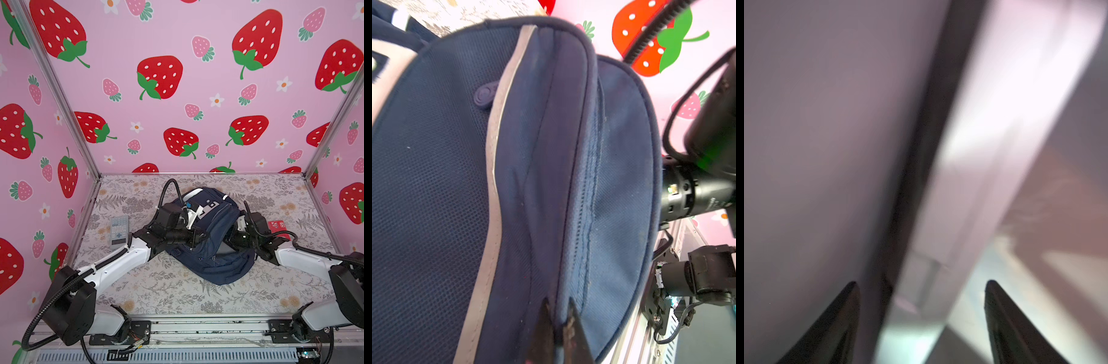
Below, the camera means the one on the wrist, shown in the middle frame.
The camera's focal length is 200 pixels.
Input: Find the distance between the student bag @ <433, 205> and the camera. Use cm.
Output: 13.7 centimeters
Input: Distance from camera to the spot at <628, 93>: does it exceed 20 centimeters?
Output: no
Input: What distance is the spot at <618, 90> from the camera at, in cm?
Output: 11.8 centimeters
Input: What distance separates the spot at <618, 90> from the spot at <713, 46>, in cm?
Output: 52.3 centimeters
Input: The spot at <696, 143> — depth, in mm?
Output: 154 millimeters
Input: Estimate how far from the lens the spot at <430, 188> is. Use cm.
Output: 14.0 centimeters
